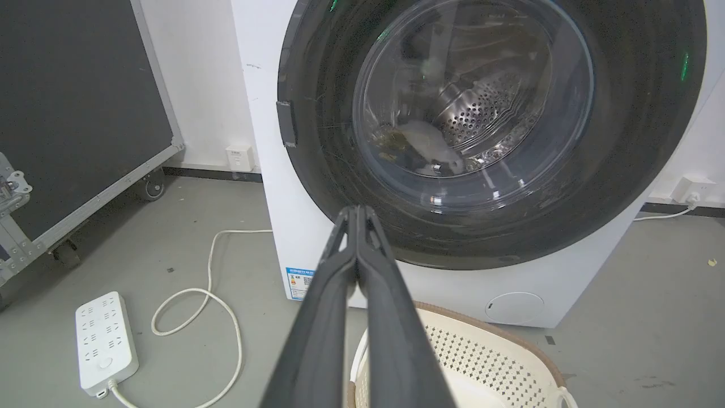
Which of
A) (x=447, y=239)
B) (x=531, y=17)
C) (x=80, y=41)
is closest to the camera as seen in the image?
(x=531, y=17)

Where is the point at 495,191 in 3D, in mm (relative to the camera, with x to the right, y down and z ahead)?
(209, -8, 429)

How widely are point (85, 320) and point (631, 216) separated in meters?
1.11

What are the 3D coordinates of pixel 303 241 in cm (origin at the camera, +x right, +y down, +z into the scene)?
(-11.1, 8.8, 54.3)

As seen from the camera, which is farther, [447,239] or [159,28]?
[159,28]

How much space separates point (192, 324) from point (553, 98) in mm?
831

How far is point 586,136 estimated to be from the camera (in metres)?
0.35

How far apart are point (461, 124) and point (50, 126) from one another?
3.057 feet

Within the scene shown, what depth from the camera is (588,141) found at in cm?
34.4

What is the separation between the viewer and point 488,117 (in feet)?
1.32

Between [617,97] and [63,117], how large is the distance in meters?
1.10

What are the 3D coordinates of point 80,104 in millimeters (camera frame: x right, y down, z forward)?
(-743, -246, 699)

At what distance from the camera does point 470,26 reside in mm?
334

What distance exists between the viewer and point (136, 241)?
881 mm

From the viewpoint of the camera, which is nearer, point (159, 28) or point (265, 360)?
point (265, 360)

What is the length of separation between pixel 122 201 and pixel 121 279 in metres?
0.47

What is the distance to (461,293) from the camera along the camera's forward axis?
1.865ft

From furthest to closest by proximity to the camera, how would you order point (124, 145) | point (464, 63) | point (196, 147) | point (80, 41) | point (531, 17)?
point (196, 147) > point (124, 145) > point (80, 41) > point (464, 63) > point (531, 17)

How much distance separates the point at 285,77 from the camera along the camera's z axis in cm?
35.1

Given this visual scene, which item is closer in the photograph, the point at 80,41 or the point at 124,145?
the point at 80,41

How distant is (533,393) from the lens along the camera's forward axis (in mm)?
439

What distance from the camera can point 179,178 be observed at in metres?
1.23

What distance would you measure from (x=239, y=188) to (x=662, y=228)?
1.58 meters
